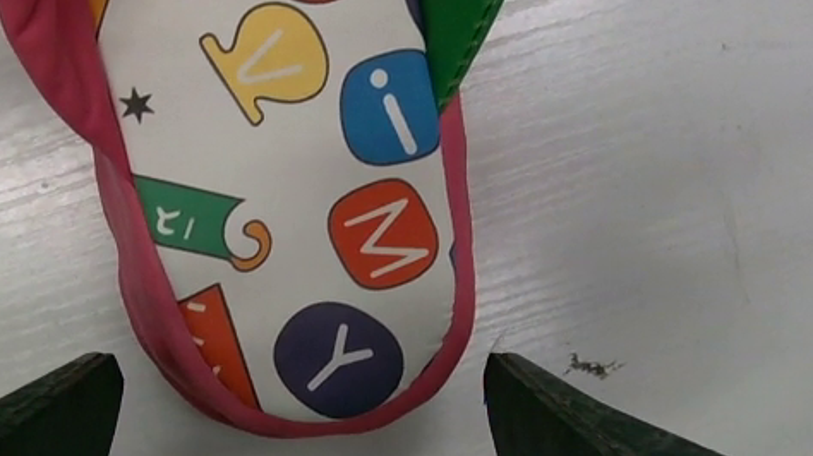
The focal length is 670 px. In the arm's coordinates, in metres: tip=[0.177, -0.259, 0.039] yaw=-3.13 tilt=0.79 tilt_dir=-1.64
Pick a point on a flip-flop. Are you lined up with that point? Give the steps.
Flip-flop: pixel (256, 40)
Where the gripper would land if it went straight down: (301, 367)
Offset right in the picture ≈ -0.009 m
Offset up in the picture ≈ 0.068 m
Picture right, in the arm's axes = (cos(yaw), sin(yaw)) = (cos(-3.13), sin(-3.13)) = (-1.000, -0.012)
Picture up, in the arm's axes = (-sin(yaw), cos(yaw)) = (0.012, -1.000)
Move = offset right * picture right + offset up * picture up = -0.009 * (-1.000, -0.012) + 0.068 * (0.012, -1.000) = (0.010, -0.068) m
Target = tip + move = (0.177, -0.259) + (0.010, -0.068) = (0.187, -0.327) m
Length of the move = sqrt(0.010^2 + (-0.068)^2) = 0.069 m
Lined up (within 0.02 m)? 0.069 >= 0.02, so no
